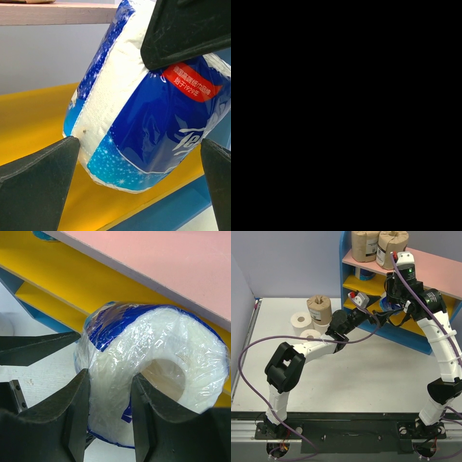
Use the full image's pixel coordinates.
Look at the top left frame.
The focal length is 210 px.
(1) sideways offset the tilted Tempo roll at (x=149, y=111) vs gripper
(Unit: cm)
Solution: For the tilted Tempo roll at (x=149, y=111): 0.7 cm to the right.
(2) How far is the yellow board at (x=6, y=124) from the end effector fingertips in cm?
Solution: That's about 18.6 cm.
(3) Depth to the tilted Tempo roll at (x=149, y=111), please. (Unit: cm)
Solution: 12.0 cm.
